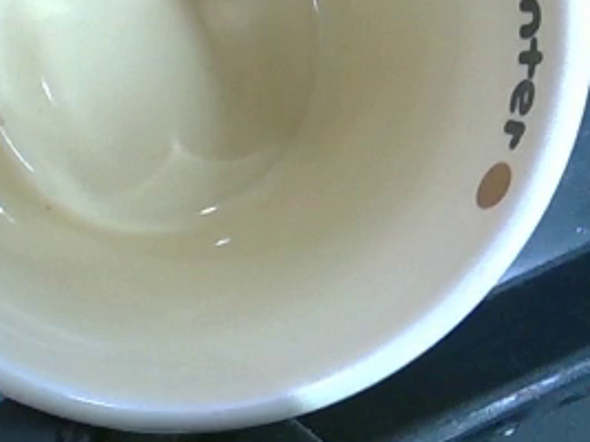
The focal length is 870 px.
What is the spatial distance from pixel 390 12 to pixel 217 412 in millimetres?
61

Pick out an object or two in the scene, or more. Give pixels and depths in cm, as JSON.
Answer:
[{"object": "cream cup", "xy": [175, 54], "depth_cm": 13.4}]

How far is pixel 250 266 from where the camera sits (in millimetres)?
121

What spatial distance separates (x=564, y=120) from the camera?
0.10 metres

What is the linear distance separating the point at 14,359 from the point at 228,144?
5.7 centimetres

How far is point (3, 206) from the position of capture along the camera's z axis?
0.12 metres

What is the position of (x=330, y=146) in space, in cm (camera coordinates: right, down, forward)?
(0.5, -1.1, 13.0)

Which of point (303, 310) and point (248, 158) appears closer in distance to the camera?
point (303, 310)

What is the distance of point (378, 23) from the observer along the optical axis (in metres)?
0.12

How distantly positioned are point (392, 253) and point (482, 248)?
0.01 m

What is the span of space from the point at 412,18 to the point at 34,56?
55 millimetres

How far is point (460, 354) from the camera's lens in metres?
0.19

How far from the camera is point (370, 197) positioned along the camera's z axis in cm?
11.8

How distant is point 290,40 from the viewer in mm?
134

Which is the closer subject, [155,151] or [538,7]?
[538,7]

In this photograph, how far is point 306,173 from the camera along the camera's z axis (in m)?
0.13

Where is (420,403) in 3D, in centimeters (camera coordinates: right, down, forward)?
(2.5, 3.8, 18.4)
